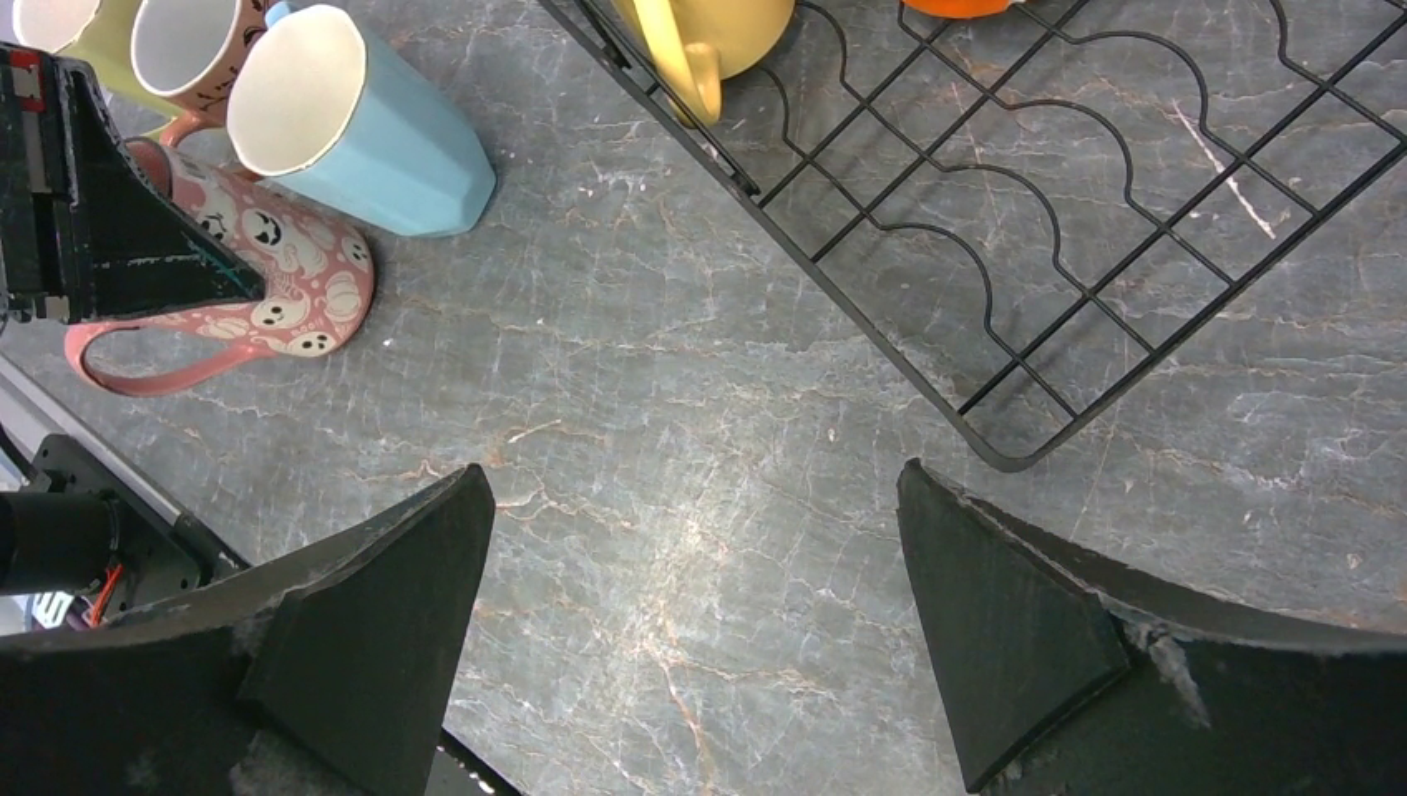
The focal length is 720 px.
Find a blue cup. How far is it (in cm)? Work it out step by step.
Position in the image: (344, 128)
Edges: (333, 207), (399, 56)
Size in pixels = sqrt((399 - 333)^2 + (207 - 56)^2) = 165 px
Physical size ≈ 7.6 cm
Distance = focal length * physical size / size in pixels = 720 * 7.6 / 165 = 33.2 cm
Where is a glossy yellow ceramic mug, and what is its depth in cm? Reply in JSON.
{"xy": [710, 37], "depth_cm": 31.1}
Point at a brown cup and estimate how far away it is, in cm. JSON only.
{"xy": [193, 33], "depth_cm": 37.7}
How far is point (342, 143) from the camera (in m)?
0.307
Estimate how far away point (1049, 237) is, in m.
0.302
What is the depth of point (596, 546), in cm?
35.6
